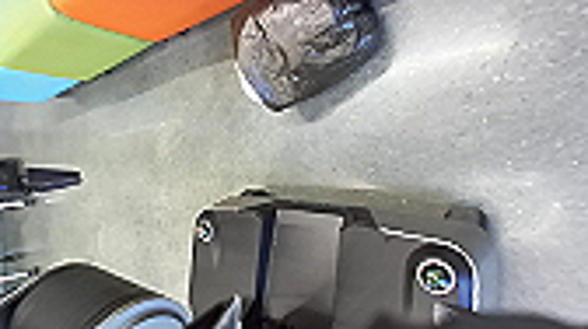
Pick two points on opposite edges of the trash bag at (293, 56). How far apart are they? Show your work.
True size ~ 32.0 cm
Edges: (239, 56), (369, 56)
Size in pixels = 369 - 239 = 130 px
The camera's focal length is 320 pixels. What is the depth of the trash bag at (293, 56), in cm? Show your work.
Distance from the camera = focal length * true size / size in pixels = 320 * 32.0 / 130 = 78.8 cm
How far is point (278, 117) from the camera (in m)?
1.001
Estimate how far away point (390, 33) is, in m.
0.797
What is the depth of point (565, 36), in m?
0.614
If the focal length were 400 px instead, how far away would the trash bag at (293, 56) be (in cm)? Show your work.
Distance from the camera = focal length * true size / size in pixels = 400 * 32.0 / 130 = 98.5 cm
